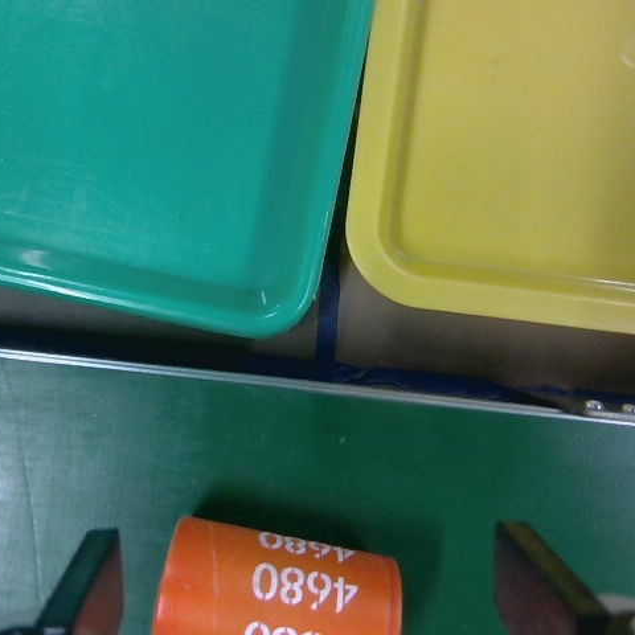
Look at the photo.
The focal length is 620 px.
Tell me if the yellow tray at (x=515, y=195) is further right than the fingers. Yes.
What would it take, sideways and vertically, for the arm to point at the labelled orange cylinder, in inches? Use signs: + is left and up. [+0.8, -1.4]
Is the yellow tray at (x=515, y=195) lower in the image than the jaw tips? No.
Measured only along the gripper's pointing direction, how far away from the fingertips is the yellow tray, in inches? 5.9
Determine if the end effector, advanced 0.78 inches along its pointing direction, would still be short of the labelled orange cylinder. Yes.
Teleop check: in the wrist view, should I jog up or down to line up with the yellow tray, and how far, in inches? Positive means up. +4.0
